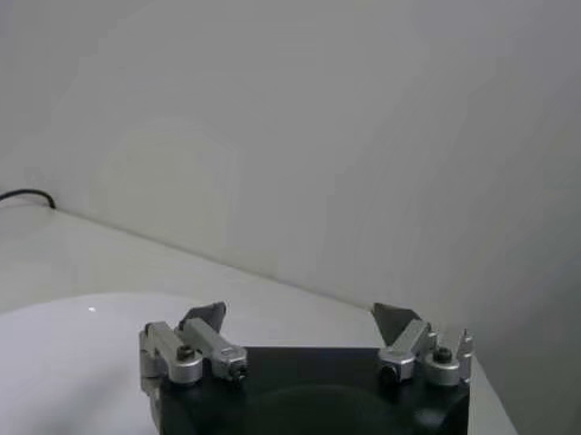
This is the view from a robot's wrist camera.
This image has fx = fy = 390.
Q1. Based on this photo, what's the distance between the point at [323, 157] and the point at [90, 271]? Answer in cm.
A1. 31.0 cm

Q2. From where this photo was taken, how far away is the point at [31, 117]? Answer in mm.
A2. 570 mm

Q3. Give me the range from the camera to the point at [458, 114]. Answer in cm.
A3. 45.5 cm

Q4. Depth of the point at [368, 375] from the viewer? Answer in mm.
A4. 151 mm

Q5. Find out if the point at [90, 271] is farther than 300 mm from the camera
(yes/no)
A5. Yes

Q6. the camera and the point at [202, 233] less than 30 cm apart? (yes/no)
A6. No

